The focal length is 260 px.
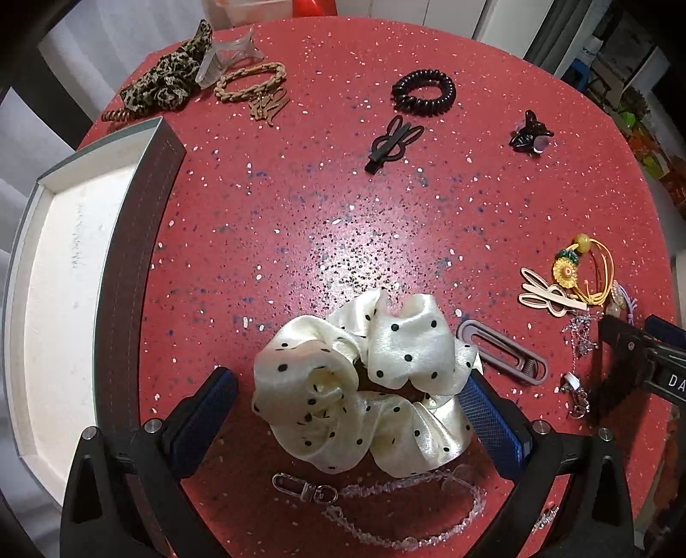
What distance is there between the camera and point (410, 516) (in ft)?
0.327

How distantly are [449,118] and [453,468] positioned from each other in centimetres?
21.6

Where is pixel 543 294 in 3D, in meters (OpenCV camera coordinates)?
(0.114, 0.000, 0.121)

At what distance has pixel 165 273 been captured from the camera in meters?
0.122

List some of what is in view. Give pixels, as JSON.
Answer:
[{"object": "dotted scrunchie", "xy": [365, 386]}, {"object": "tray", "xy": [64, 266]}]

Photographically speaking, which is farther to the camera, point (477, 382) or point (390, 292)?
point (390, 292)

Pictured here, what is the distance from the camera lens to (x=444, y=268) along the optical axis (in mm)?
125

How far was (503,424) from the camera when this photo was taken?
0.220 ft

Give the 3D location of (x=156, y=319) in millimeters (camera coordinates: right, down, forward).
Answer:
(-101, 14, 117)

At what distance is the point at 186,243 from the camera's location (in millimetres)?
125

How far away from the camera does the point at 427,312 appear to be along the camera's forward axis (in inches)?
3.36

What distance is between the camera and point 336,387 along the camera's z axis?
8.3 cm

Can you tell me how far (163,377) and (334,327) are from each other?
3.85 inches

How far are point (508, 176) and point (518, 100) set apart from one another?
123mm

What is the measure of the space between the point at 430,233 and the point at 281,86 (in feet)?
0.517

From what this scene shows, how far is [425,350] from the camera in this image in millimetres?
82

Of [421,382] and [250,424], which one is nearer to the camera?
[421,382]

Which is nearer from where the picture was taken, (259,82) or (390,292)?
(390,292)
